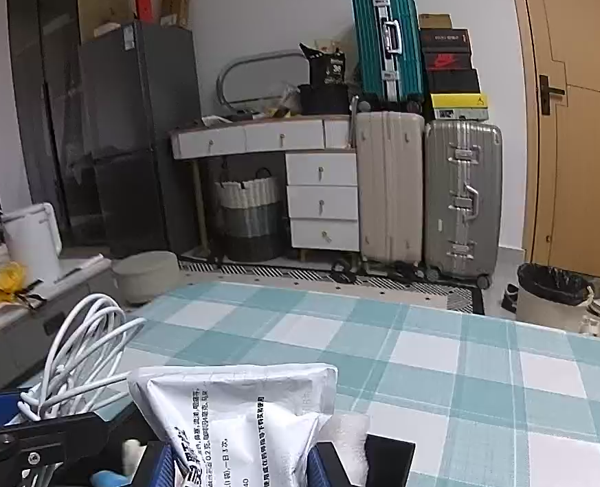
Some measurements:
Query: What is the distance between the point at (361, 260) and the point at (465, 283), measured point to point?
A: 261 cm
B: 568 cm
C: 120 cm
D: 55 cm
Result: D
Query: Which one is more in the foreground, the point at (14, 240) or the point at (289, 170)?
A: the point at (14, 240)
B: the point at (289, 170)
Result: A
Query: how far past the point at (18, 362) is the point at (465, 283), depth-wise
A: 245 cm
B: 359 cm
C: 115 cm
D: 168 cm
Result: C
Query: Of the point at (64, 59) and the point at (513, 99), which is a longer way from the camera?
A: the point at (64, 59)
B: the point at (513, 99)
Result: A
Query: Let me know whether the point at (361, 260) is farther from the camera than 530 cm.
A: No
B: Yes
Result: A
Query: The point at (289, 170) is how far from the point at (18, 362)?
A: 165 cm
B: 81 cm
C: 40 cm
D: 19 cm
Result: A
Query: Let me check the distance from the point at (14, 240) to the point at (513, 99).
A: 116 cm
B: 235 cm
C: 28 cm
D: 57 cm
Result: B
